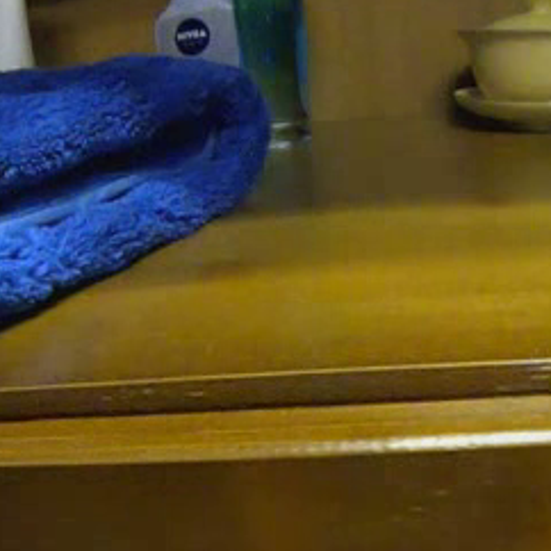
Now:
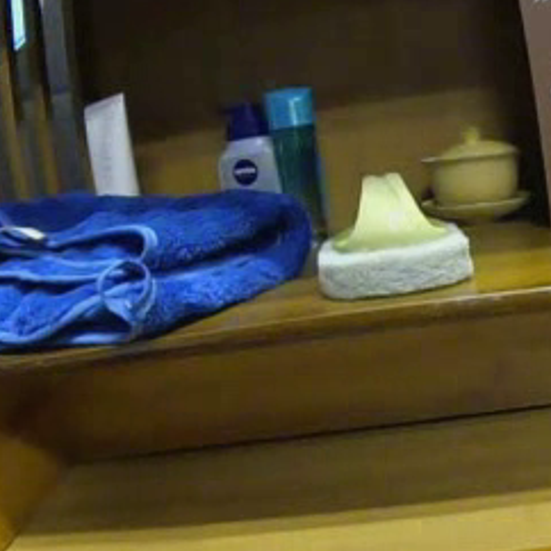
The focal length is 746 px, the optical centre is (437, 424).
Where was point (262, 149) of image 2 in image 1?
[219, 4]
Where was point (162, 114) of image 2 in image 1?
out of view
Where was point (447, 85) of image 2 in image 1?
out of view
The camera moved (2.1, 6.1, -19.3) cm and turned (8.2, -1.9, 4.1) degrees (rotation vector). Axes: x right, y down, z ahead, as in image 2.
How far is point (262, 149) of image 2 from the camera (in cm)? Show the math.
Match in image 1: (219, 4)
Lens distortion: too large to triangulate
Depth ≈ 53.8 cm
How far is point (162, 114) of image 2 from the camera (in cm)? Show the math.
Match in image 1: out of view, so can't triangulate
Depth ≈ 57.8 cm
